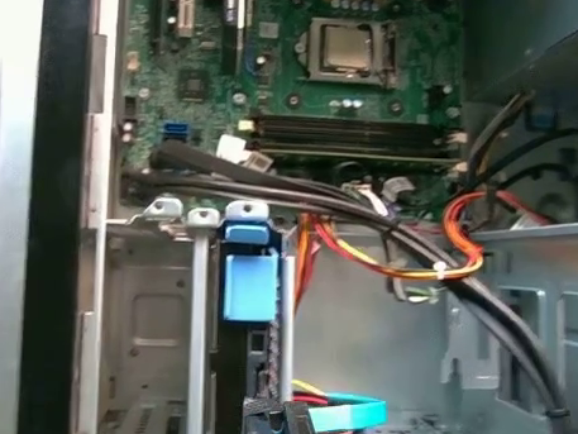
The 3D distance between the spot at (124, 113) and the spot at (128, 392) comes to 19.1 centimeters.
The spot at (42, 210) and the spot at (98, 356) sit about 5.8 centimeters from each other.
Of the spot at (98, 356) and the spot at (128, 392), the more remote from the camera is the spot at (128, 392).
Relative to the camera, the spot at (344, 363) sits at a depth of 36.6 centimeters.
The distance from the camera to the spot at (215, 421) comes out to 20.1 centimeters.
